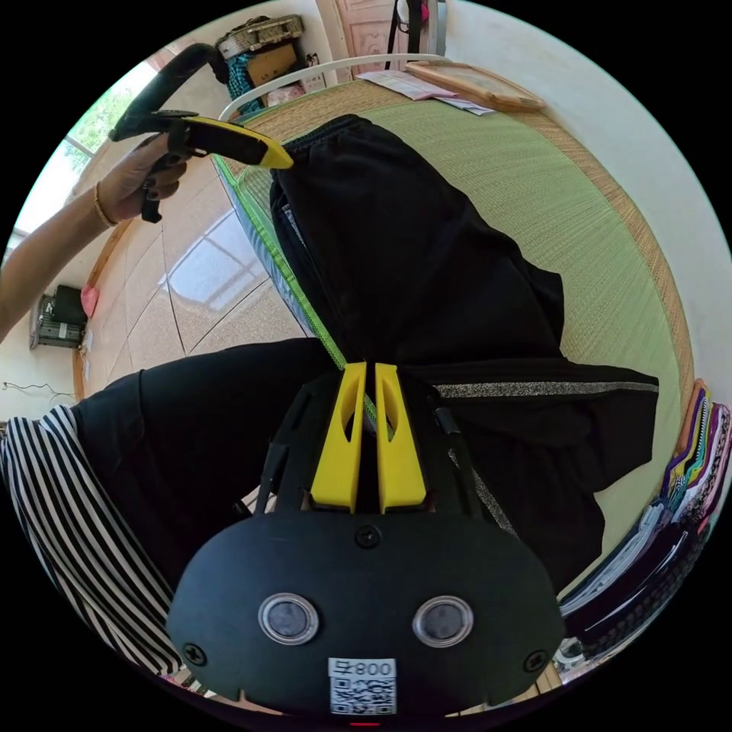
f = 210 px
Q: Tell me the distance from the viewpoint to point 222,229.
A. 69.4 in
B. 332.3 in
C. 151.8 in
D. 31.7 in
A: D.
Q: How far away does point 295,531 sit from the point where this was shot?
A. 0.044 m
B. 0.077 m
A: A.
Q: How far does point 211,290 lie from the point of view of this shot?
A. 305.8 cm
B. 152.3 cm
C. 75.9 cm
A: C.
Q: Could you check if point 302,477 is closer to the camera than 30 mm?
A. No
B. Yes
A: A.
